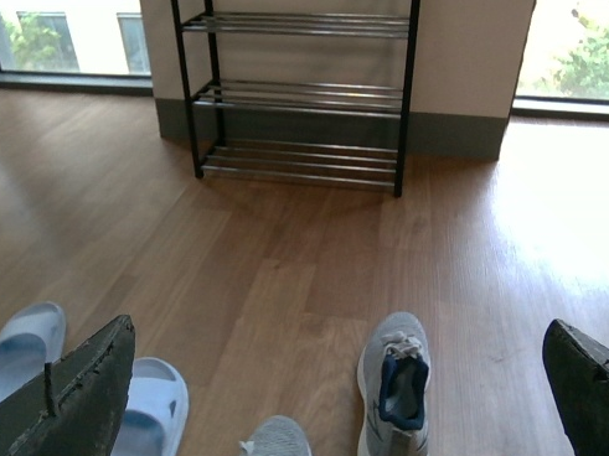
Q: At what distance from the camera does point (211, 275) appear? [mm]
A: 904 mm
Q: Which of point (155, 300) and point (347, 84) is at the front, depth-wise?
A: point (155, 300)
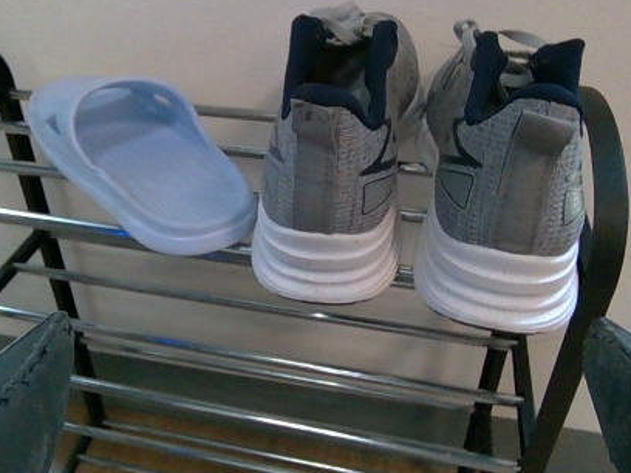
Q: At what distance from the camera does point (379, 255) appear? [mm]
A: 330 mm
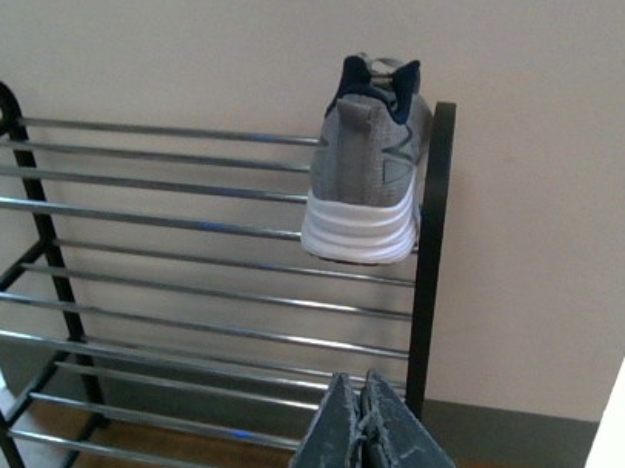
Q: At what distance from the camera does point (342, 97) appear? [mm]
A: 375 mm
